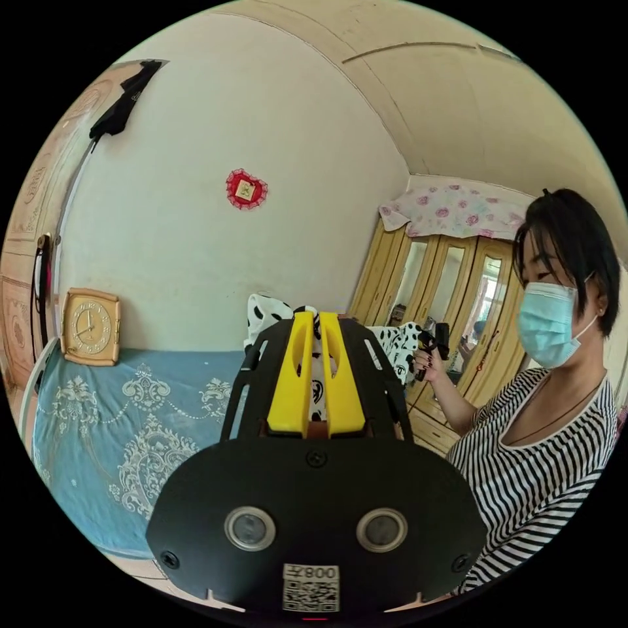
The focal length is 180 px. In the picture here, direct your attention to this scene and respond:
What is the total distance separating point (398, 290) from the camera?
207.5cm

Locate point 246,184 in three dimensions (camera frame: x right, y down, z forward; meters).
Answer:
(-0.510, -0.971, 1.062)

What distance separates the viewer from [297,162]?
1.221 meters

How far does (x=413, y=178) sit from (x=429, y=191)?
1276mm

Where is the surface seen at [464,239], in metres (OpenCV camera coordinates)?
(1.624, -0.878, 1.524)

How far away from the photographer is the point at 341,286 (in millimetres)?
2277

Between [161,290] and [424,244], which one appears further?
[424,244]

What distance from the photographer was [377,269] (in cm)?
223.3

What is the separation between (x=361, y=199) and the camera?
1923 millimetres

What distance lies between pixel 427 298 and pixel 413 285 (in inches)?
9.10

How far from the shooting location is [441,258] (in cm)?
173.2

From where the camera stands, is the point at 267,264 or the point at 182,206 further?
the point at 267,264

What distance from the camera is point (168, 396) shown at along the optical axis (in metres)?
0.756

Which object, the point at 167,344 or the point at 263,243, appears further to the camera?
the point at 263,243

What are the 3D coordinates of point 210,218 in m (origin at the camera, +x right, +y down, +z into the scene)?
(-0.719, -0.678, 1.002)

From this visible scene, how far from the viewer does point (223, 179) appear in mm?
935

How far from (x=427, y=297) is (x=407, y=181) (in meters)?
2.379

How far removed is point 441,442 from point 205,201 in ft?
10.348

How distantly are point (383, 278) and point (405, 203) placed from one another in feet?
3.494

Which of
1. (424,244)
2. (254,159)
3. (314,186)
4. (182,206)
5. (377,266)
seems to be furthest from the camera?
(377,266)

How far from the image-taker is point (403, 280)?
80.58 inches

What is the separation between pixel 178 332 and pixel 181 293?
0.959ft

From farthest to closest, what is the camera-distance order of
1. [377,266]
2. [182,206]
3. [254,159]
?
1. [377,266]
2. [254,159]
3. [182,206]
